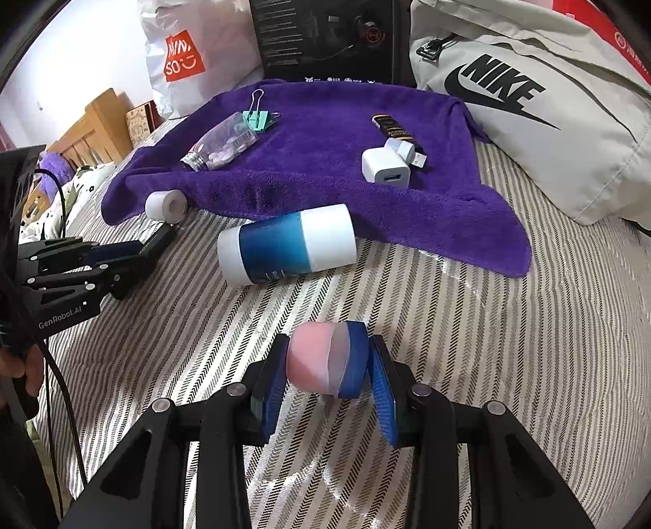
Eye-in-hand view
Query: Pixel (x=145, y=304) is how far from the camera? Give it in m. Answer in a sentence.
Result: From the viewpoint of this photo, pixel (x=145, y=304) is 0.156 m away.
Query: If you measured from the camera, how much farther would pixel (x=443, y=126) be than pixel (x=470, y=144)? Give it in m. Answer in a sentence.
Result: How much farther pixel (x=443, y=126) is than pixel (x=470, y=144) from the camera: 0.054 m.
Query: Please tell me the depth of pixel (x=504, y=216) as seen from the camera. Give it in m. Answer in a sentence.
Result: Measured from the camera, pixel (x=504, y=216) is 0.122 m away.
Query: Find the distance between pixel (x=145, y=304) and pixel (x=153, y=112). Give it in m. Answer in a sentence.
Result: From pixel (x=145, y=304) to pixel (x=153, y=112) it is 0.756 m.
